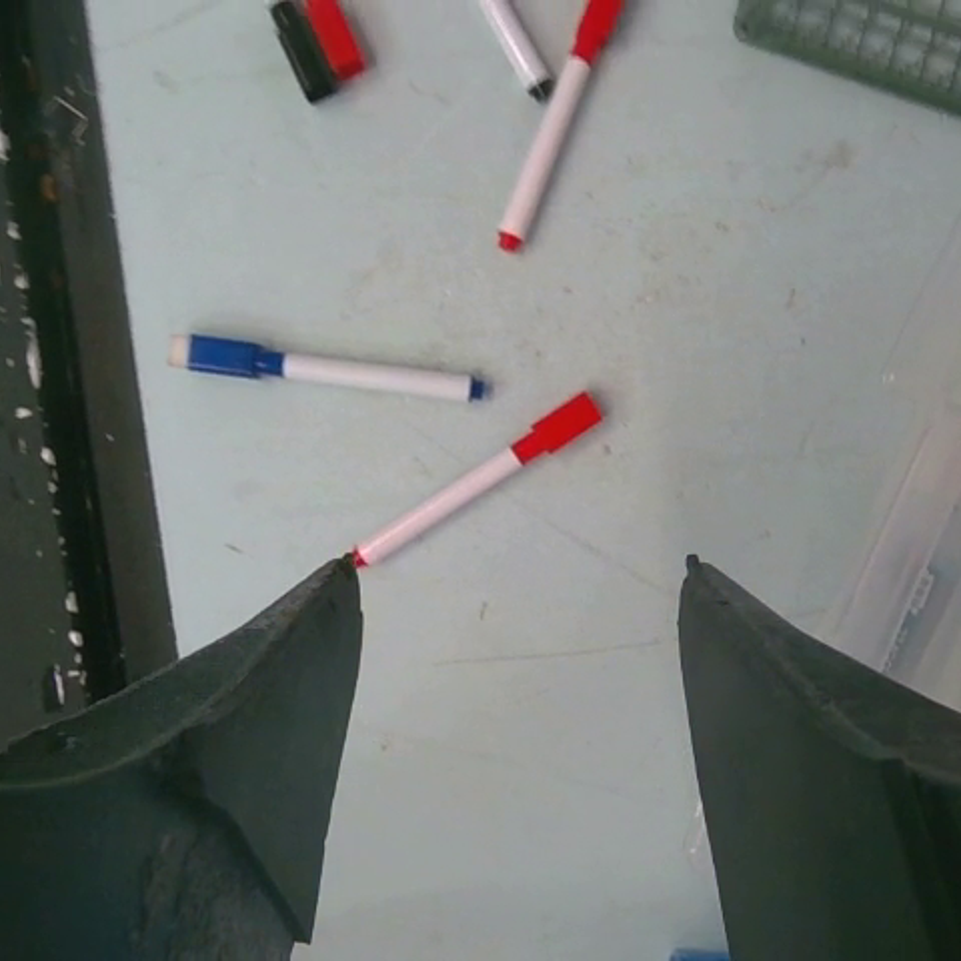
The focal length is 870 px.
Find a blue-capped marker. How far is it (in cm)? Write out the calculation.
Location: (217, 355)
Edge pixels: (170, 349), (487, 392)
Size in the image = sqrt((487 - 170)^2 + (392 - 349)^2) = 320 px
True size ≈ 11.3 cm
Distance = focal length * true size / size in the image = 870 * 11.3 / 320 = 30.7 cm
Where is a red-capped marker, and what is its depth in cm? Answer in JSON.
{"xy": [575, 415], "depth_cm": 31.3}
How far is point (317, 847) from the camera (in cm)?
11.8
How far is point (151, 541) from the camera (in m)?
0.319
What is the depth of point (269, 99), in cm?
30.9
